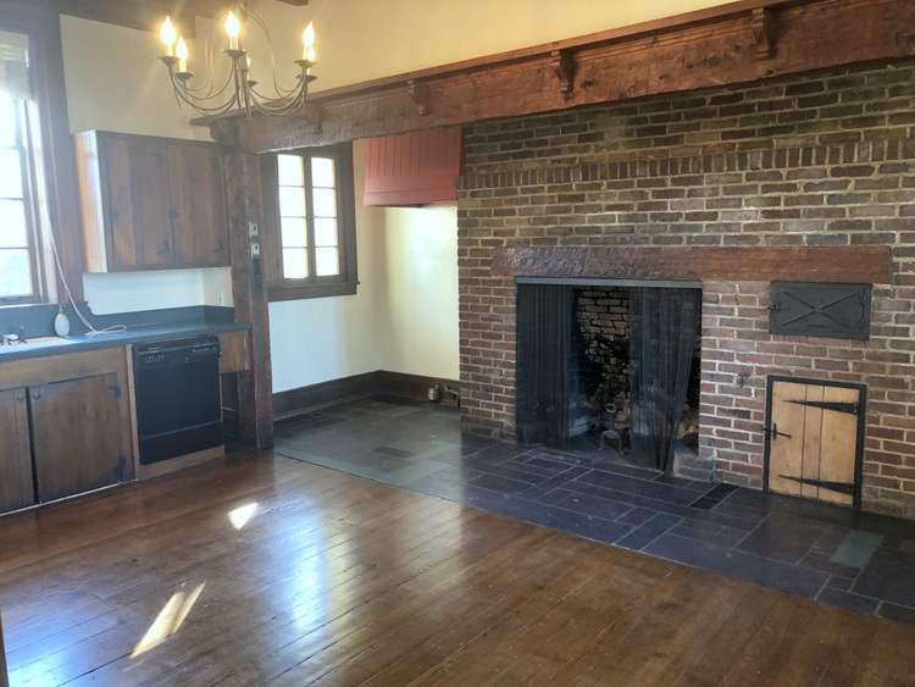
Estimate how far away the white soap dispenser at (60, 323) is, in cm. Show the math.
Edges: (61, 306), (61, 337)
Actual size ≈ 20.1 cm
Size in pixels = 337 - 306 = 31 px
Focal length ≈ 720 px
Depth = focal length * actual size / size in pixels = 720 * 20.1 / 31 = 466.8 cm
